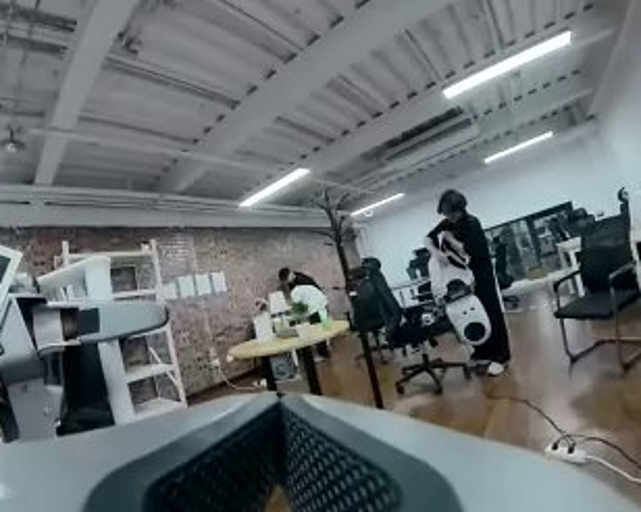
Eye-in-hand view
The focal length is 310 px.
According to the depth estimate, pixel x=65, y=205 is 2.95m from the camera.
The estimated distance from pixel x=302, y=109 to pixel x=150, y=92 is 1.64m.
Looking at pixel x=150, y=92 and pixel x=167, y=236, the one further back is pixel x=167, y=236.
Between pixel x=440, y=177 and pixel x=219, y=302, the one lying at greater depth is pixel x=440, y=177.
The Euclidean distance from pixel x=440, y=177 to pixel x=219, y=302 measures 4.40m.
